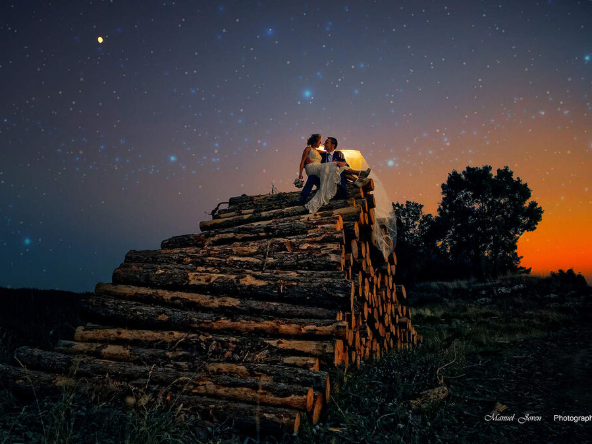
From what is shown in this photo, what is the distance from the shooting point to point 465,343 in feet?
29.8

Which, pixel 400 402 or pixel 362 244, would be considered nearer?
pixel 400 402

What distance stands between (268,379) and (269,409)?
41cm

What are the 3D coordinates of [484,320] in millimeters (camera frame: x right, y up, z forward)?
(6935, -3639, 13524)

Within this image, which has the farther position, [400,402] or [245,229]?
[245,229]

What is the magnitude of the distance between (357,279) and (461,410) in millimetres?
2405

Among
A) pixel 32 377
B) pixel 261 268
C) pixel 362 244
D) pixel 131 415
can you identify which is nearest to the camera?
pixel 131 415

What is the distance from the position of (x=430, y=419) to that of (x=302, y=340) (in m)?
1.81

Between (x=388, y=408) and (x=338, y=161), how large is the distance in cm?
530

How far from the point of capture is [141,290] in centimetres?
566

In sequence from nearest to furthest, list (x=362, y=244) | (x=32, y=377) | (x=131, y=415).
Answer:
(x=131, y=415) → (x=32, y=377) → (x=362, y=244)

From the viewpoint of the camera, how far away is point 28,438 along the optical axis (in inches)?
133

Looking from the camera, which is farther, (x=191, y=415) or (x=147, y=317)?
(x=147, y=317)

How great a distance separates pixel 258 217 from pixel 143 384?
14.9 ft

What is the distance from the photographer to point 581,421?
191 inches

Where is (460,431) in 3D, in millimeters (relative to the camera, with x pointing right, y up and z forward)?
(1897, -2424, 4224)

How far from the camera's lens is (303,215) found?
7778 millimetres

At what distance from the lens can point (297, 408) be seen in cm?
377

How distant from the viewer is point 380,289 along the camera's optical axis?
8164mm

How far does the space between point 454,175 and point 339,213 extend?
92.4 ft

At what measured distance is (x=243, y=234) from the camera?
285 inches

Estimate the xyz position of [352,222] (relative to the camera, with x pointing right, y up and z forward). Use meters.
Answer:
(1.08, -0.02, 6.93)

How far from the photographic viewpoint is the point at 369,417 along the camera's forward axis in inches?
169
